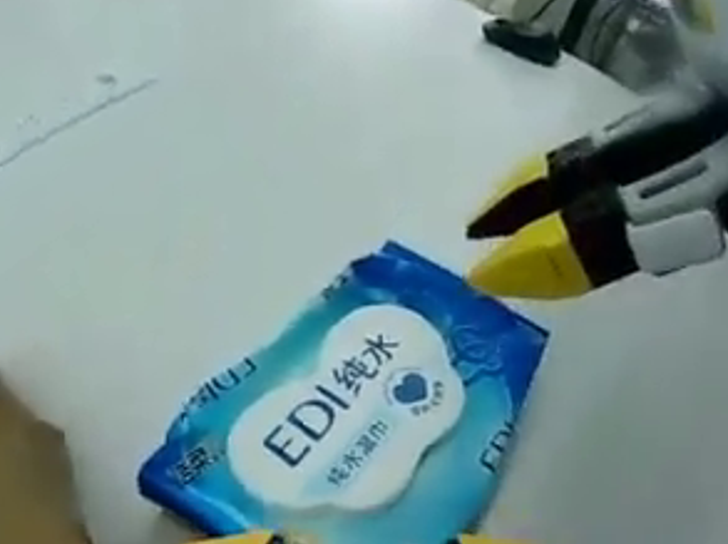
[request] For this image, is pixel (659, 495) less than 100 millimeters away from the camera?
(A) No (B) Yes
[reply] A
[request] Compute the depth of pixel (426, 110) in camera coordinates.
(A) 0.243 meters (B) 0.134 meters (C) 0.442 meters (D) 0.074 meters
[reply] C
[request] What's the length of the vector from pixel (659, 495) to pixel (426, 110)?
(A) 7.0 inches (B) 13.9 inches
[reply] B
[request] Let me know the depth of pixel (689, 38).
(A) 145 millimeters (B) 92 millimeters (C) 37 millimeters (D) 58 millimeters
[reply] A
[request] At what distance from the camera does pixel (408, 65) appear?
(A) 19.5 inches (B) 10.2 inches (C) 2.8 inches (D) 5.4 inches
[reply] A
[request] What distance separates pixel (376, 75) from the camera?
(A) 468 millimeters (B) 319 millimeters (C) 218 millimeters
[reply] A
